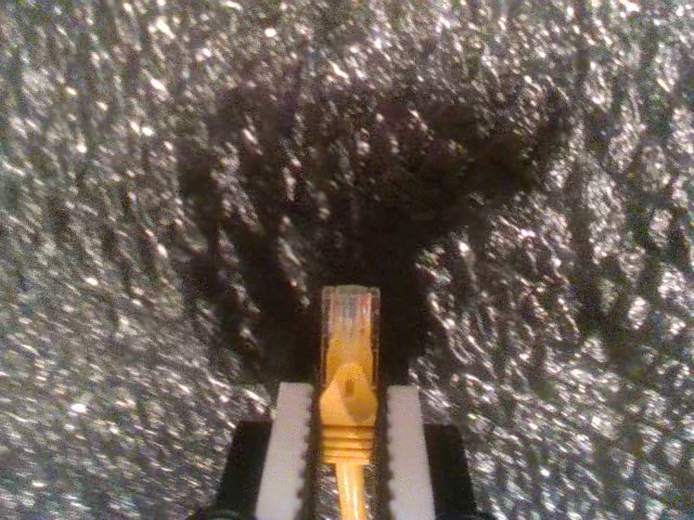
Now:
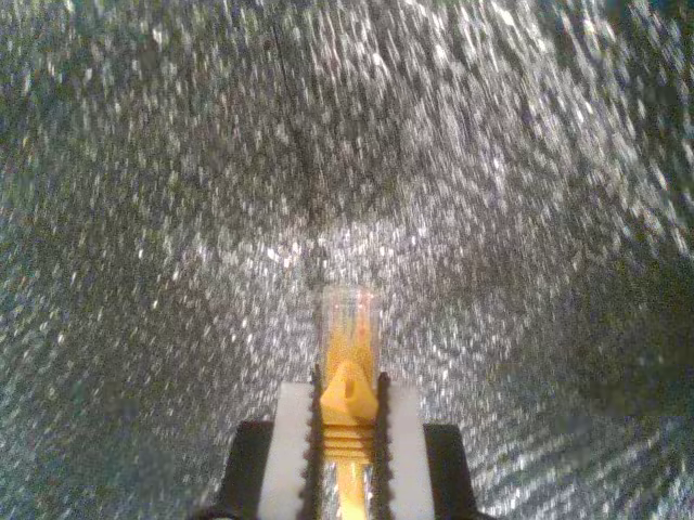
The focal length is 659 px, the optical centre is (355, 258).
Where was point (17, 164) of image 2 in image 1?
out of view
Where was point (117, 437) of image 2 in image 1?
out of view
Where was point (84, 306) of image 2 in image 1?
out of view
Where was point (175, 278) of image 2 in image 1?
out of view
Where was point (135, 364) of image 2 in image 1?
out of view
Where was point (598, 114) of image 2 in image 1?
out of view
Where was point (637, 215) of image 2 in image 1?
out of view
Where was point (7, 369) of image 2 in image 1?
out of view
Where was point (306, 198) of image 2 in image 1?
out of view
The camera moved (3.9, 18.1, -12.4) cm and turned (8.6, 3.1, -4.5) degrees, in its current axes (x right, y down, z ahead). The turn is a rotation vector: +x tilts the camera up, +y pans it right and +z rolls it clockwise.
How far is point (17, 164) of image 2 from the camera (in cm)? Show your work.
Same point in image 1: out of view, so can't triangulate
Estimated depth ≈ 27.8 cm
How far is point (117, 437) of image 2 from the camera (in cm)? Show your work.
Same point in image 1: out of view, so can't triangulate
Estimated depth ≈ 31.1 cm
